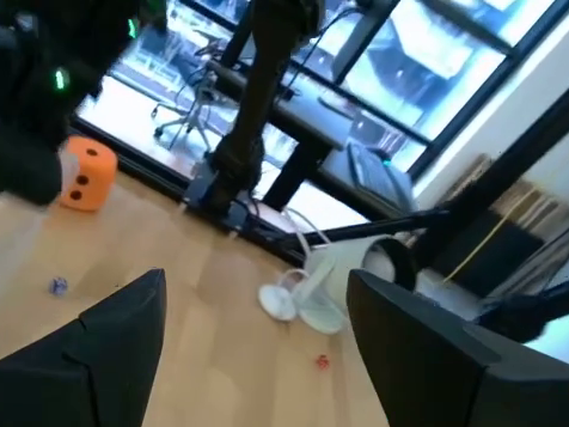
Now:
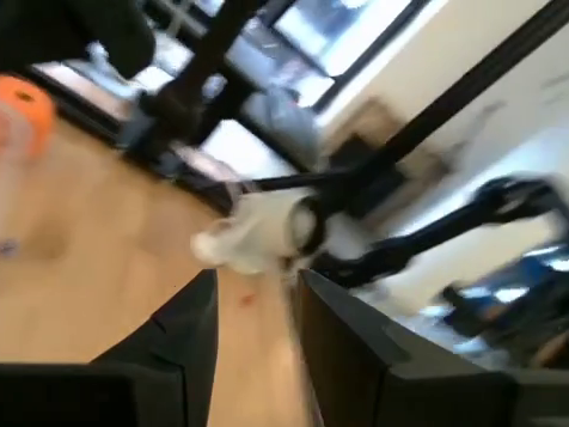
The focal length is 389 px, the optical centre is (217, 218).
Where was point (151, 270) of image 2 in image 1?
[209, 320]
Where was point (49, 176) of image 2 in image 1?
[112, 225]
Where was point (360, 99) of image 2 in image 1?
[460, 161]
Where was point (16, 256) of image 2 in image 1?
[66, 293]
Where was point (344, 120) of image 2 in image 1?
[445, 184]
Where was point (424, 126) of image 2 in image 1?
[529, 152]
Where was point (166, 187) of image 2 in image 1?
[235, 239]
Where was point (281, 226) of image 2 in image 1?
hidden
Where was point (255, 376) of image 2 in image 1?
out of view
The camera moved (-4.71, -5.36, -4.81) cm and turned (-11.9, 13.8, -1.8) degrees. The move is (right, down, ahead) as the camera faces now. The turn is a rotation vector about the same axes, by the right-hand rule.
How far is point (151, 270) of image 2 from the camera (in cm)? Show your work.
Same point in image 1: (209, 320)
Lens distortion: small
With the camera's turn undone = (209, 320) rotated by (11.9, -13.8, 1.8) degrees = (112, 237)
Parallax in x = 112 − 151 = -39 px
Pixels from centre = 112 − 217 = -105 px
Depth = (focal length × move right − pixels from centre × move ahead) / parallax = (389 × (-4.71) − (-105) × (-4.81)) / (-39) = (-1832.19 − 505.05) / (-39) = -2337.24 / (-39) = 59.9 cm
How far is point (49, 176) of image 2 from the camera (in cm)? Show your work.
Same point in image 1: (112, 225)
Lens distortion: small
With the camera's turn undone = (112, 225) rotated by (11.9, -13.8, 1.8) degrees = (0, 134)
Parallax in x = 0 − 49 = -49 px
Pixels from centre = 0 − 217 = -217 px
Depth = (focal length × move right − pixels from centre × move ahead) / parallax = (389 × (-4.71) − (-217) × (-4.81)) / (-49) = (-1832.19 − 1043.77) / (-49) = -2875.96 / (-49) = 58.7 cm
